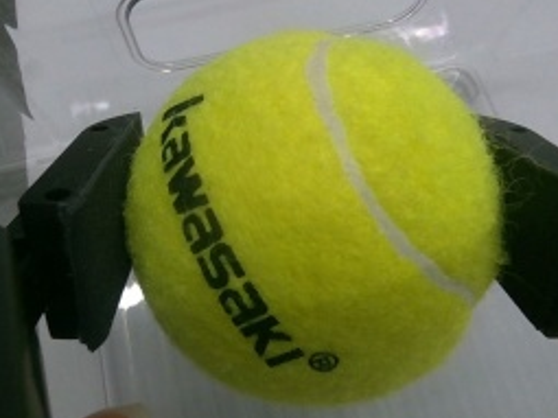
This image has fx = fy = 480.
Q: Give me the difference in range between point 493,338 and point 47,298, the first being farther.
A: 0.069 metres.
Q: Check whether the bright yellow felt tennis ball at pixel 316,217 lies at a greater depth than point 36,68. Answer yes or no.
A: No.
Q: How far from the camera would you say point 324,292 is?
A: 0.073 metres.
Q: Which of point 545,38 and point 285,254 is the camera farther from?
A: Point 545,38.
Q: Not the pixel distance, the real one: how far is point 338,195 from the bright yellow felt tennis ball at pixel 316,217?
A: 0.005 metres.
